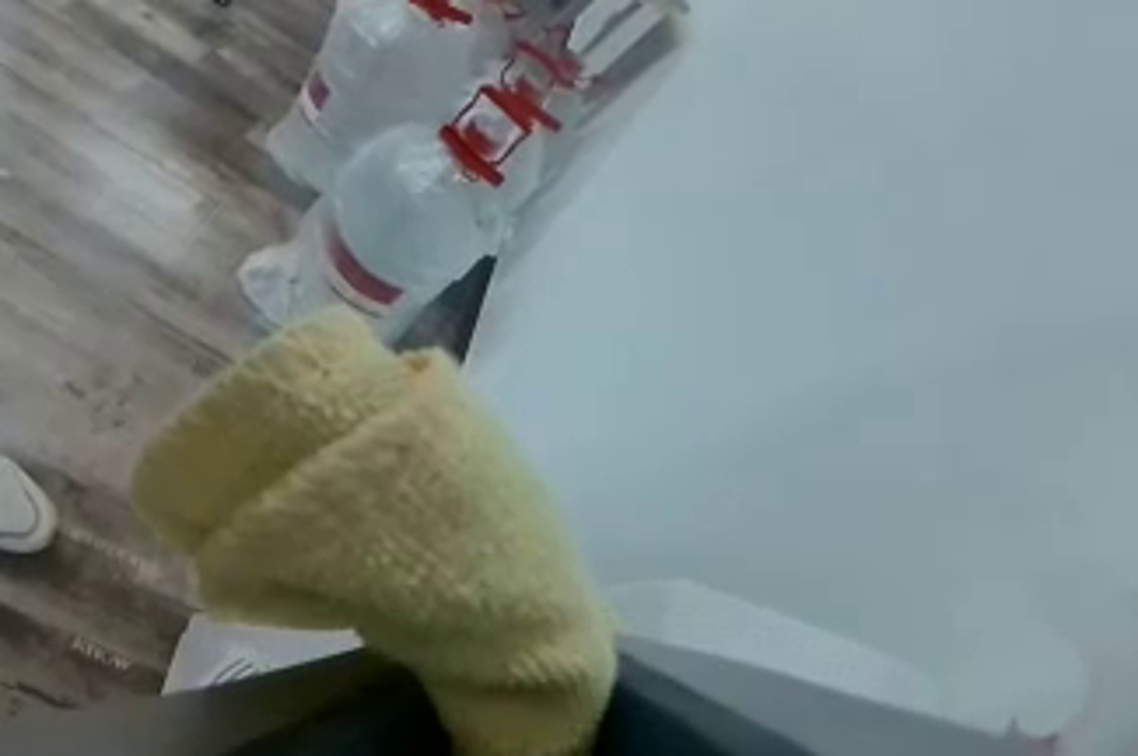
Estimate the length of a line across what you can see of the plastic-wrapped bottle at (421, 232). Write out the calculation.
Real span ≈ 24.1 cm
Opposite edges: (350, 159), (460, 272)
Apparent span = √((460 - 350)² + (272 - 159)²) = 158 px
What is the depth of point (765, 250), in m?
0.557
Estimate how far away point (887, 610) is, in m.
0.286
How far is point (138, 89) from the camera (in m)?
0.872
